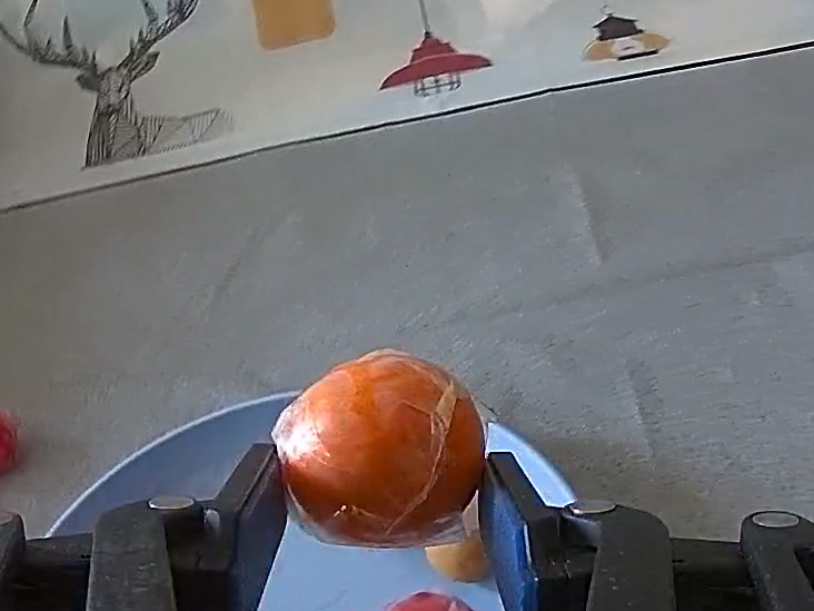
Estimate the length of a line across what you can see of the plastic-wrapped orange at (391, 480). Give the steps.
True size ≈ 3.3 cm
Edge pixels: (358, 359), (409, 546)
Size in the image = √((409 - 358)² + (546 - 359)²) = 194 px
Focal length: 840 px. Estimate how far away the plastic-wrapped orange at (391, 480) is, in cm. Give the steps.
Distance = focal length × true size / size in the image = 840 × 3.3 / 194 = 14.3 cm
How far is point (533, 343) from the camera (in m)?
0.344
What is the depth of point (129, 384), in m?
0.386
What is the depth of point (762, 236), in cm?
35.9
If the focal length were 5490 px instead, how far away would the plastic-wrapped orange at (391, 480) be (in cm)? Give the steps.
Distance = focal length × true size / size in the image = 5490 × 3.3 / 194 = 93.4 cm
